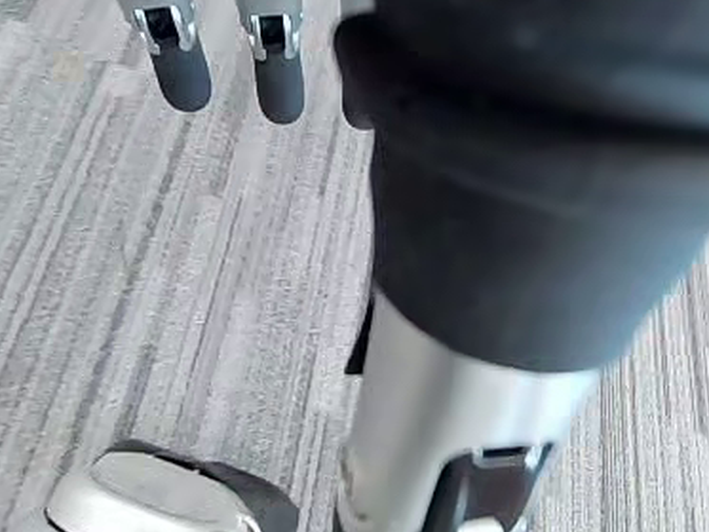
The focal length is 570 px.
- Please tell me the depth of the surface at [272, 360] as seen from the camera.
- 0.615 m.
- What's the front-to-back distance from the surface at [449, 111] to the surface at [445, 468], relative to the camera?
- 0.085 m.
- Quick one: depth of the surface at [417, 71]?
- 0.064 m.
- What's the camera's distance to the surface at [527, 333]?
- 0.084 m.
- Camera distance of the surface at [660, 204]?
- 0.062 m.
